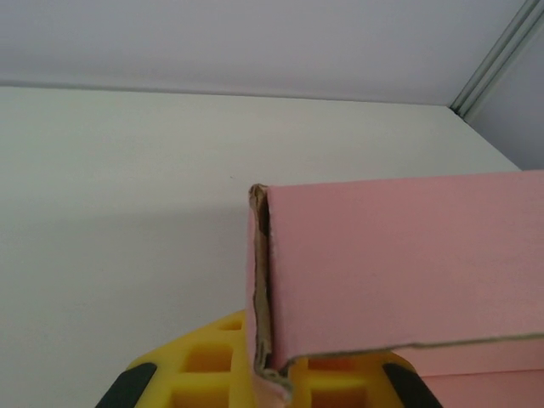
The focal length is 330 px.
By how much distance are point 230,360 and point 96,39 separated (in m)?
0.47

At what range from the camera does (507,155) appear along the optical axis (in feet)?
2.16

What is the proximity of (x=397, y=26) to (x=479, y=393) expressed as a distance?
1.861 ft

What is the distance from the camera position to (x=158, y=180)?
0.34m

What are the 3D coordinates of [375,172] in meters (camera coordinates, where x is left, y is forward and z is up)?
(-0.143, 0.448, 0.042)

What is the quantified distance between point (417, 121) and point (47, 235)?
580mm

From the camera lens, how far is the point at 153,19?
16.49 inches

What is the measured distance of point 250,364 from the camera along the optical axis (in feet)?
0.20

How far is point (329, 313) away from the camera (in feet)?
0.18

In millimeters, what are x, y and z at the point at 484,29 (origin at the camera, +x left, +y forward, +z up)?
(-402, 615, 325)

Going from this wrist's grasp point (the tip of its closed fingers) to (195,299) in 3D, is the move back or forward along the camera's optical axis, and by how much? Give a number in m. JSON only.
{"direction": "forward", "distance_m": 0.169}

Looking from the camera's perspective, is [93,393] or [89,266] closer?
[93,393]

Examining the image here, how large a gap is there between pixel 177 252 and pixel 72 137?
0.18m

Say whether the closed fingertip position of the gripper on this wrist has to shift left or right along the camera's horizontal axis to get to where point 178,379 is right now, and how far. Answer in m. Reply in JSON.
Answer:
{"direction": "left", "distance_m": 0.018}

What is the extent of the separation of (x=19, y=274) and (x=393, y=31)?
60.5 centimetres

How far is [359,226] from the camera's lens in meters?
0.07

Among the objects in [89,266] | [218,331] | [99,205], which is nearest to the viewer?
[218,331]

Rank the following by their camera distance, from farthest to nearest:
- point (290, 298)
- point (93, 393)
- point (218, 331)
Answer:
point (93, 393), point (218, 331), point (290, 298)

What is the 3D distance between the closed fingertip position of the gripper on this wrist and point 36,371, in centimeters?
19.5

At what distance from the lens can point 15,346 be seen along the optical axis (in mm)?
210

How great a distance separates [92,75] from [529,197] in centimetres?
50.0

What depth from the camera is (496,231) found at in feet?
0.22

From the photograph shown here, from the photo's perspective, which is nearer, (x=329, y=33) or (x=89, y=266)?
(x=89, y=266)

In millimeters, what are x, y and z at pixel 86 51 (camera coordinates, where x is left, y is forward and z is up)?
(234, 421, 195)

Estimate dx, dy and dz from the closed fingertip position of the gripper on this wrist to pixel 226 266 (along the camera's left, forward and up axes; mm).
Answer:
(39, 197, -20)

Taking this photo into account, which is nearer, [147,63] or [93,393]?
[93,393]

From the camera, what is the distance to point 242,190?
361 millimetres
